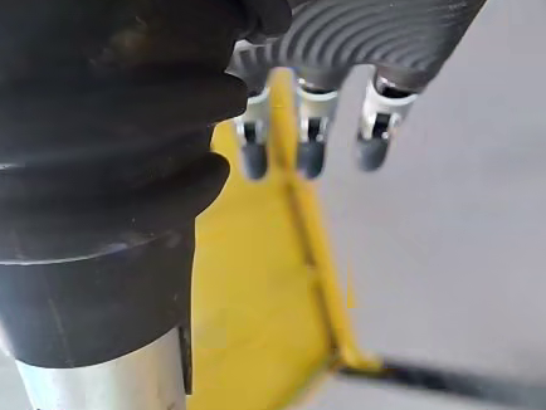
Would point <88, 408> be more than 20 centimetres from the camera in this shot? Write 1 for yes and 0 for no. 0
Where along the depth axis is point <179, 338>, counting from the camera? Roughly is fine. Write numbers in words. Eight centimetres
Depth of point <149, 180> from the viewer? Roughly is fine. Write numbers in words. Six centimetres
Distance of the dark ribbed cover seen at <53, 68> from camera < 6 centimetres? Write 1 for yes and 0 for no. 1
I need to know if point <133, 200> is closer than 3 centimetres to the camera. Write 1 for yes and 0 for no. 0
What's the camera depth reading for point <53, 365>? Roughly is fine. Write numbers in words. Seven centimetres
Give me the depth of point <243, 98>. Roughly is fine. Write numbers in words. Seven centimetres
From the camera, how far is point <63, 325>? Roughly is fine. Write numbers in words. Six centimetres
